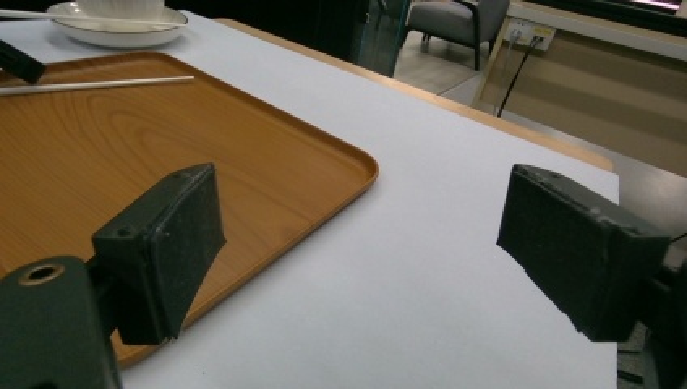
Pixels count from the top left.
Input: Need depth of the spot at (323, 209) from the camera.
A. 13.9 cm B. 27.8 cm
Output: B
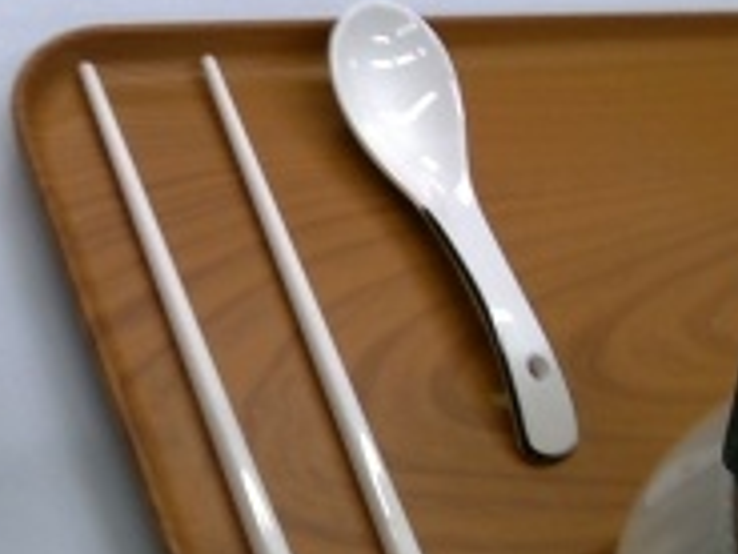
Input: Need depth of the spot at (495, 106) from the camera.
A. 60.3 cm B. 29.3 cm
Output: B
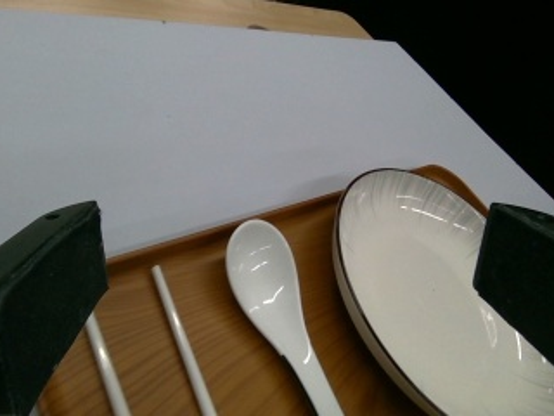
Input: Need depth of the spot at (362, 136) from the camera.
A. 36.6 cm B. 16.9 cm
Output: A
